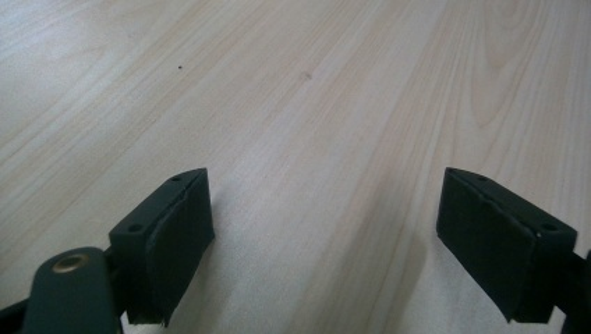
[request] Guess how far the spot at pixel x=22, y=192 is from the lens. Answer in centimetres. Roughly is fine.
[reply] approx. 10cm
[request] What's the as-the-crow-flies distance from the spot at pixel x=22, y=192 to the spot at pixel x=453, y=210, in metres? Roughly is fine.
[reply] approx. 0.14m
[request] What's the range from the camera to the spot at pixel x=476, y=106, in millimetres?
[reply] approx. 146mm
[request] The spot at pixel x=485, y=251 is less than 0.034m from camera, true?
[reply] no
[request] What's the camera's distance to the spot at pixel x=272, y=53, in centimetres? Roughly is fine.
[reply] approx. 15cm
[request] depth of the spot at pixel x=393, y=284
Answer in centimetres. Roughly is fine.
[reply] approx. 10cm
